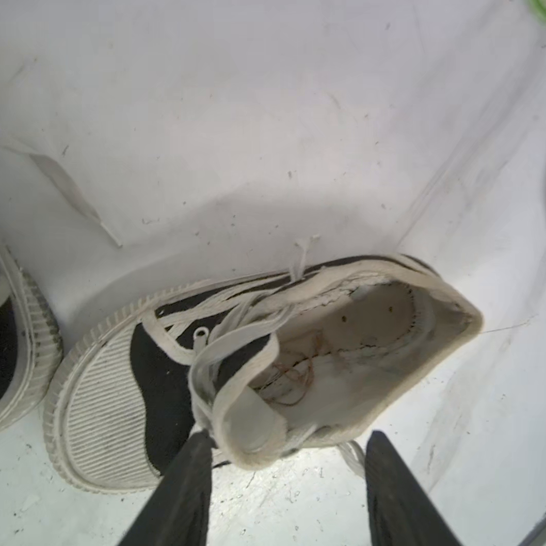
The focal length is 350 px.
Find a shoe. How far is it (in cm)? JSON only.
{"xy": [300, 366], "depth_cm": 22.0}
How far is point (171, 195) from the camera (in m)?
0.224
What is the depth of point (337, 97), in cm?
26.6
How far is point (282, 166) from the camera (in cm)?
24.8
